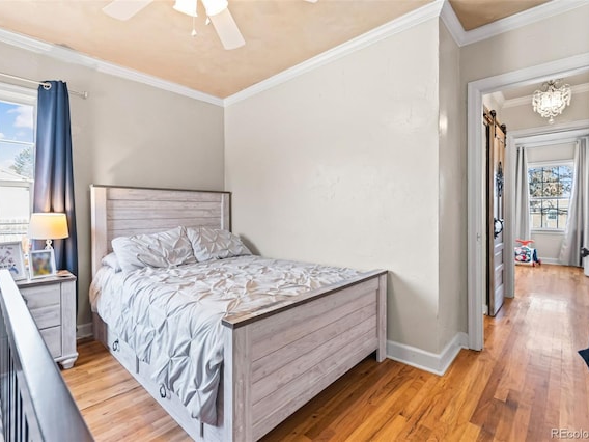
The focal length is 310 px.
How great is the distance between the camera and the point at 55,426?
16.5 inches

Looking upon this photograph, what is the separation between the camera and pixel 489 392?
80.0 inches

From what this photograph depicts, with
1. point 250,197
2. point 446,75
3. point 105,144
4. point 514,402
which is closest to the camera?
point 514,402

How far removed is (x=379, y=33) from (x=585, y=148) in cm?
581

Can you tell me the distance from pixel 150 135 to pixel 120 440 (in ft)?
9.08

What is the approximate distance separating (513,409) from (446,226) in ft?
3.94

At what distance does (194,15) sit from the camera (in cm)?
181

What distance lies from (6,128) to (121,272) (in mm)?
1554

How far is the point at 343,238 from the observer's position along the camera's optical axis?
2808 millimetres

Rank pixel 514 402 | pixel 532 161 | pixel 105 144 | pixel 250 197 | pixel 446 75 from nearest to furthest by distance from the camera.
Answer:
pixel 514 402 → pixel 446 75 → pixel 105 144 → pixel 250 197 → pixel 532 161

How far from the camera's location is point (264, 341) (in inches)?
58.8

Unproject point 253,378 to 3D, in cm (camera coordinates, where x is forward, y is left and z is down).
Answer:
(144, 19, 73)

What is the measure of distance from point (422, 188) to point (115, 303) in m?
2.44

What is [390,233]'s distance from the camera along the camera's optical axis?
2512 millimetres

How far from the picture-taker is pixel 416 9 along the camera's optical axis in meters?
2.29

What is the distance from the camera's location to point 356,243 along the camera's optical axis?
272 centimetres

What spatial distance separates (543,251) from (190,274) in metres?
7.58

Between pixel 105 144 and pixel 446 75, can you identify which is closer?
pixel 446 75

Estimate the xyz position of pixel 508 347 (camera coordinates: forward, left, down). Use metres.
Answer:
(2.71, -1.82, 1.07)

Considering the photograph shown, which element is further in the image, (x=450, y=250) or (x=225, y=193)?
(x=225, y=193)

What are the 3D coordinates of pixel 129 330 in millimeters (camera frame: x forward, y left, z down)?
(2031, 1095, 723)

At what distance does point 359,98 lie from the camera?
2.69m

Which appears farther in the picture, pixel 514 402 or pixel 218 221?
pixel 218 221
